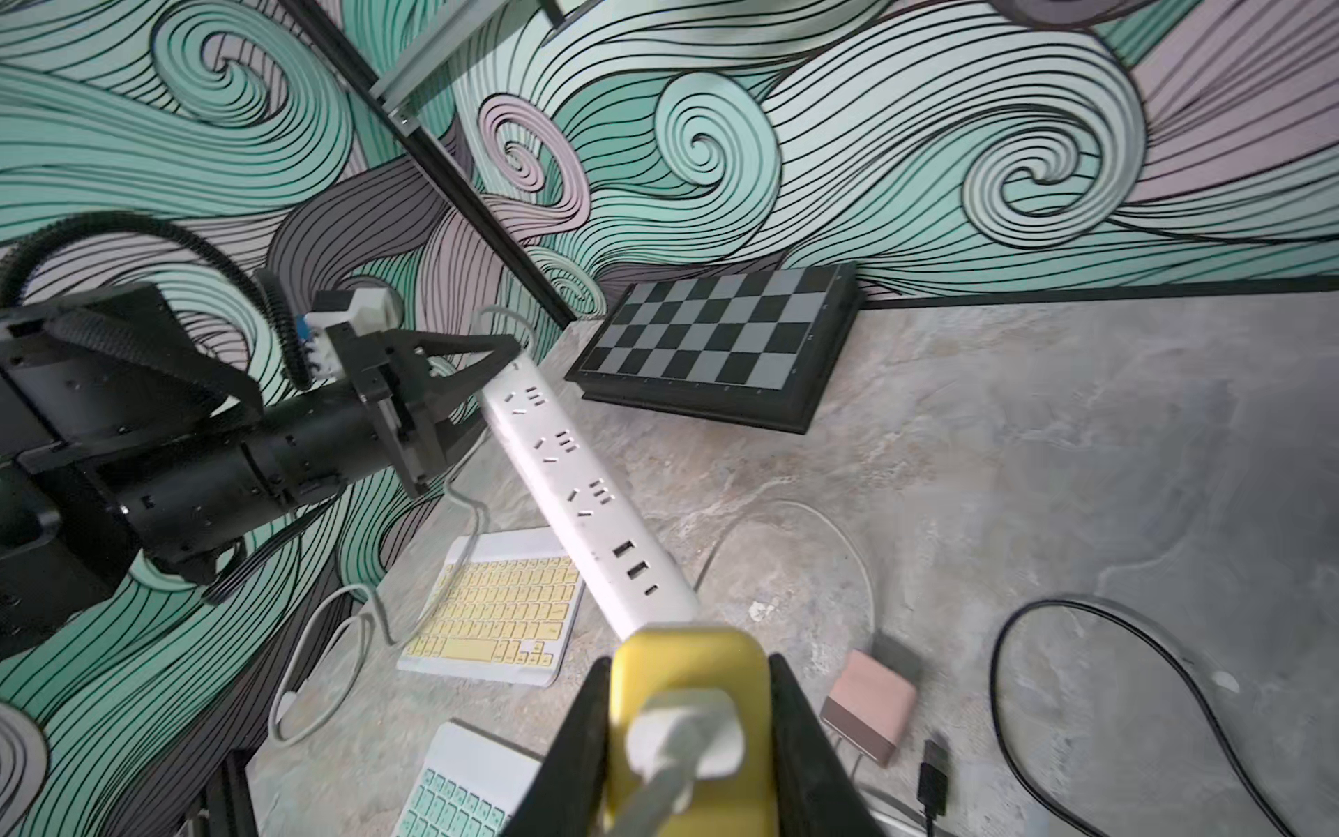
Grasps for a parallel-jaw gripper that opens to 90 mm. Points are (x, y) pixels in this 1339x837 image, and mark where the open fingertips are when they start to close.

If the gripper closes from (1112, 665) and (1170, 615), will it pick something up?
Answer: Yes

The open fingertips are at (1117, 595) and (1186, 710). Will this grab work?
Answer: No

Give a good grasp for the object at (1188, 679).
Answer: [[1133, 667], [1173, 633]]

